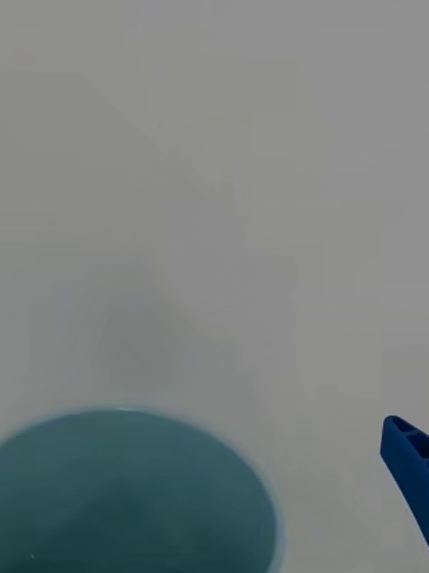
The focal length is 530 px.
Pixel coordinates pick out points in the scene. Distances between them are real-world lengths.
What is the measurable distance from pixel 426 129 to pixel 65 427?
27.5cm

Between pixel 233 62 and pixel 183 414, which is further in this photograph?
pixel 183 414

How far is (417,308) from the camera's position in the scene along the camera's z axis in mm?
339

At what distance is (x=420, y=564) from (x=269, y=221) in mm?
301

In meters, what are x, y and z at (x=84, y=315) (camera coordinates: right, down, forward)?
(-0.084, 0.019, 0.337)

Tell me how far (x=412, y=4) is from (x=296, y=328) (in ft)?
0.642

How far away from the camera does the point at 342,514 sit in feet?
1.308

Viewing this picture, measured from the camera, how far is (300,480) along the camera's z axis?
0.388 meters

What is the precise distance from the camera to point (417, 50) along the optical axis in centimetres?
29.4

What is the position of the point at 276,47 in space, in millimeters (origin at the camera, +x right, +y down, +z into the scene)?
(34, -134, 297)

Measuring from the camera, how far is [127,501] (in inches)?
13.55

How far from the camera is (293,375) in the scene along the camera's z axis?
356mm

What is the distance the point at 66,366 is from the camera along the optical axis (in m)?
0.347

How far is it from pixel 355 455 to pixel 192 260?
0.185 metres

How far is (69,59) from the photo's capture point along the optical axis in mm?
298

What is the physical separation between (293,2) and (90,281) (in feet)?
0.657

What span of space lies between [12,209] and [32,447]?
5.66 inches

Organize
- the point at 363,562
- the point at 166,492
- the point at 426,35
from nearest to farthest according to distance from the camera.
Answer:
1. the point at 426,35
2. the point at 166,492
3. the point at 363,562

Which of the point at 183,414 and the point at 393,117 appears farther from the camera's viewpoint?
the point at 183,414

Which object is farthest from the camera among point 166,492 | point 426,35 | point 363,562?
point 363,562

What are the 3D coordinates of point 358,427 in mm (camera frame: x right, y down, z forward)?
(99, 97, 371)

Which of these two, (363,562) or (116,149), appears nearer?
(116,149)

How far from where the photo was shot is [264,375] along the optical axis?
0.355 meters
